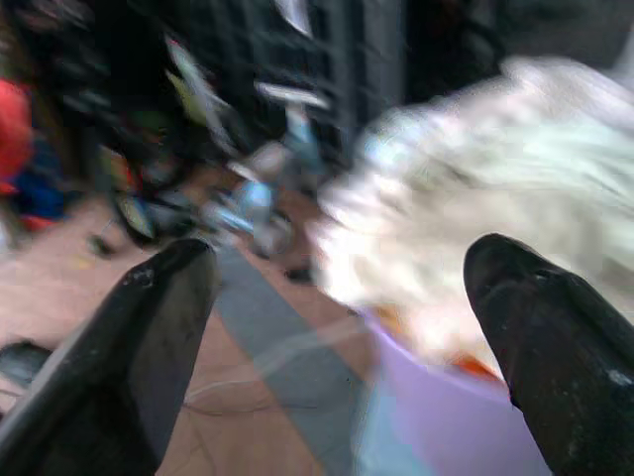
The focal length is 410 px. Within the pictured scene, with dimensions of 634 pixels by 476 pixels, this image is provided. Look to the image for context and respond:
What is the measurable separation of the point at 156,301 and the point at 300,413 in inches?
37.58

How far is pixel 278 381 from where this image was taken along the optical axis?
99.5 centimetres

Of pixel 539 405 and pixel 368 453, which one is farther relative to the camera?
pixel 368 453

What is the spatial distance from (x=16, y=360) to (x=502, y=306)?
4.411 ft

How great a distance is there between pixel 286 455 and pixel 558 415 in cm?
93.5

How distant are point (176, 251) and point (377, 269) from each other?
276mm

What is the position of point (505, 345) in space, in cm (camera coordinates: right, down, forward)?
(3.9, 2.2, 8.3)

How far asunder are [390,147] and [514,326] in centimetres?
38.8

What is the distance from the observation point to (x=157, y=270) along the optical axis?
0.08m

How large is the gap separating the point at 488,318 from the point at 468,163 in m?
0.30

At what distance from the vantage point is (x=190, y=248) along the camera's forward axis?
8.9cm

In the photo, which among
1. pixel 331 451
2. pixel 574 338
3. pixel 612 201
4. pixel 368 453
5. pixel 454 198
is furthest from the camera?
pixel 331 451

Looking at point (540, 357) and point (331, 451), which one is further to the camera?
point (331, 451)

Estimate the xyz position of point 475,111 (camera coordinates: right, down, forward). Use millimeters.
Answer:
(151, -122, 386)

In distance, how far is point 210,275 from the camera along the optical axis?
94 mm

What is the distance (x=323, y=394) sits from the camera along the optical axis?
0.96m

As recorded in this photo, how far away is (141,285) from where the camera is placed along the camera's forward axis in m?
0.07

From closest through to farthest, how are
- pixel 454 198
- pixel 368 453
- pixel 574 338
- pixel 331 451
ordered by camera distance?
pixel 574 338
pixel 454 198
pixel 368 453
pixel 331 451

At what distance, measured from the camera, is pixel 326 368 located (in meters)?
1.00

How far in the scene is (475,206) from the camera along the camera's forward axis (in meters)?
0.34

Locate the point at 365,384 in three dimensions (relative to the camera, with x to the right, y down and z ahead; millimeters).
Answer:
(109, 350, 959)

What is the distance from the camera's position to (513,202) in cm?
32.3

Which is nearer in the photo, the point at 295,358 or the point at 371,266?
the point at 371,266
